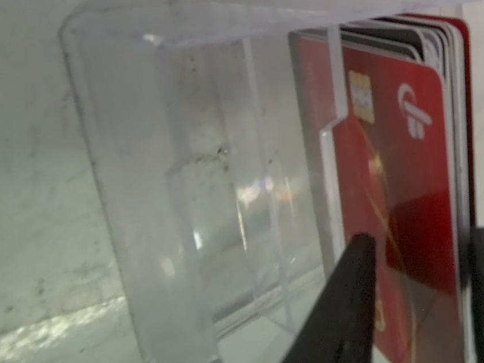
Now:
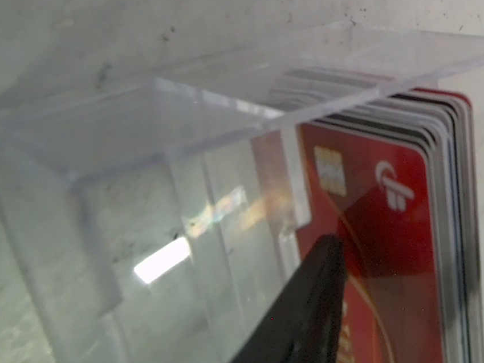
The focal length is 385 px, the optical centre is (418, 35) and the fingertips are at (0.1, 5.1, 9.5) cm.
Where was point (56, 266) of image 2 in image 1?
[128, 141]
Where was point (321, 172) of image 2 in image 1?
[354, 97]
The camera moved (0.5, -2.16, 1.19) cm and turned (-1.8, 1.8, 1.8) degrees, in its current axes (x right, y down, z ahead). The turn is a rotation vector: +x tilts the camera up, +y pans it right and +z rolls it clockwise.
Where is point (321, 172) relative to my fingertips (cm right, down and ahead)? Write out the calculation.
In image 1: (354, 97)
Lens distortion: small
With the camera's turn undone = (354, 97) rotated by (1.8, -1.8, -1.8) degrees = (344, 87)
Shift in y = 87 - 172 = -85 px
Pixels from centre = 87 - 35 = 52 px
Depth = (focal length · move down - pixels from centre · move ahead) / shift = (385 · (-2.16) - 52 · 1.19) / (-85) = (-831.6 - 61.88) / (-85) = -893.48 / (-85) = 10.5 cm
Right of the camera ≈ -2.7 cm
Down from the camera ≈ 3.5 cm
Offset = (right, down, depth) - fingertips = (-2.7, 3.5, 10.5) - (0.1, 5.1, 9.5) = (-2.8, -1.6, 1.0) cm
Between the fingers? no
